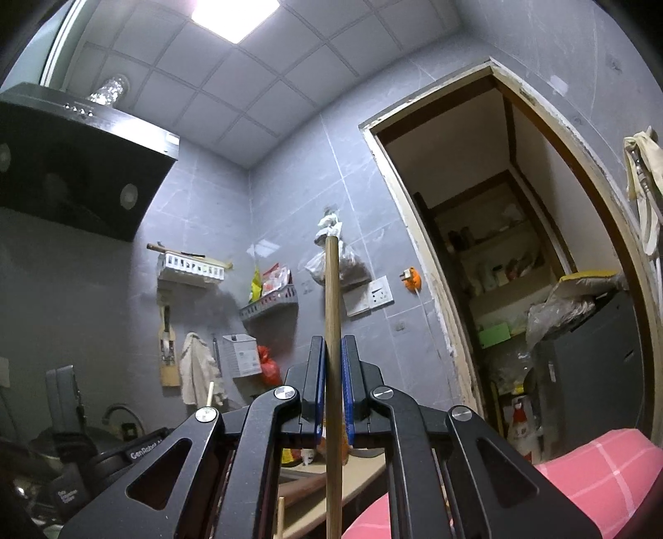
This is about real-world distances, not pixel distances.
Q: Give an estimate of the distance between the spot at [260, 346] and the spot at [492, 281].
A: 171.3 centimeters
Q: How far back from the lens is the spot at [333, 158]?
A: 106.7 centimeters
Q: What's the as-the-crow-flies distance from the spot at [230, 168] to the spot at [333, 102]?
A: 72.5 centimeters
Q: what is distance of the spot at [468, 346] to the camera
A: 68.7 centimeters
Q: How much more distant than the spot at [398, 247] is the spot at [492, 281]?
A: 87.7 centimeters
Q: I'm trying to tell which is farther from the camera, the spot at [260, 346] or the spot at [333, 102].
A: the spot at [333, 102]
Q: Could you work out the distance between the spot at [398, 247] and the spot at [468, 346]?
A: 39.4 centimeters
